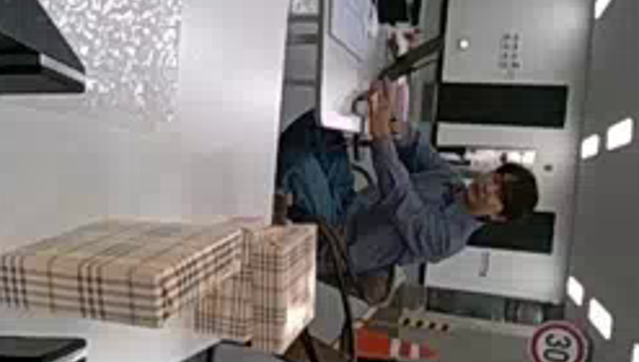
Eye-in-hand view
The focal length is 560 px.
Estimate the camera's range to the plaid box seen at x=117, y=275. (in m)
0.286

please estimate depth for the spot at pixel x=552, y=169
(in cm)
997.7

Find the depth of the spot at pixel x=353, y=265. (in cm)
210.6

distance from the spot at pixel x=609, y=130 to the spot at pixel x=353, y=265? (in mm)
6845

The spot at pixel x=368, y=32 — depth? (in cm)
163.8

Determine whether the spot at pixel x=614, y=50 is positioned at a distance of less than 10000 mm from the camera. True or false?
true

